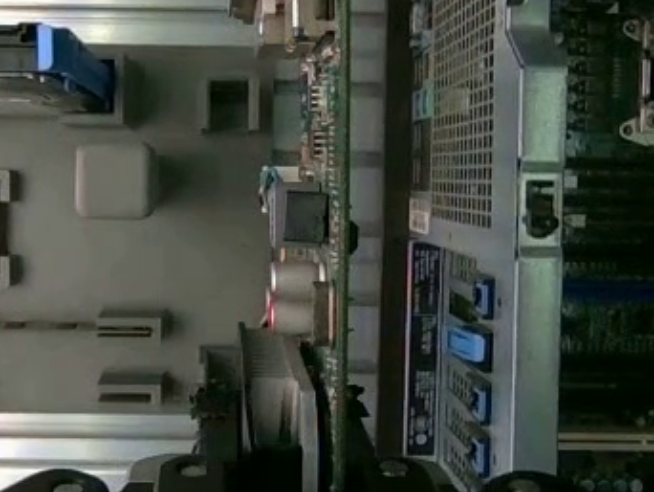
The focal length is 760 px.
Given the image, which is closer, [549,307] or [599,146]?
[549,307]

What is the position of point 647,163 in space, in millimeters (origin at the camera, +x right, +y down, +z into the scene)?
(174, -46, 432)

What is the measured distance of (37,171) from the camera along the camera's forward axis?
0.404 m

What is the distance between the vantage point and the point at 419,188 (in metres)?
0.401

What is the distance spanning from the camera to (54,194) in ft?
1.333

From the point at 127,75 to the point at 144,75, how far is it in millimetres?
31

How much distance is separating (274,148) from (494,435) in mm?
201

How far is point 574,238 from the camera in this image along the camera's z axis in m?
0.429

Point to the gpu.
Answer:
(326, 282)

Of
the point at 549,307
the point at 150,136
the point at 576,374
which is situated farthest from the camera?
the point at 576,374

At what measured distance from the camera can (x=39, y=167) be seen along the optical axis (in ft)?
1.324

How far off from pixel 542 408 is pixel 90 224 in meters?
0.255

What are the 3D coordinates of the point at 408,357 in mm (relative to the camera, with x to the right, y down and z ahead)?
(43, 60, 428)

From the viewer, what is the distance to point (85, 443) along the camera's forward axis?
16.87 inches

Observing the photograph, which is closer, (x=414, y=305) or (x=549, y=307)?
(x=549, y=307)

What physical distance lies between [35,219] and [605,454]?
34.3 centimetres

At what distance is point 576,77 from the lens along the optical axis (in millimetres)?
422

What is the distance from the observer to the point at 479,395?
30.0 cm
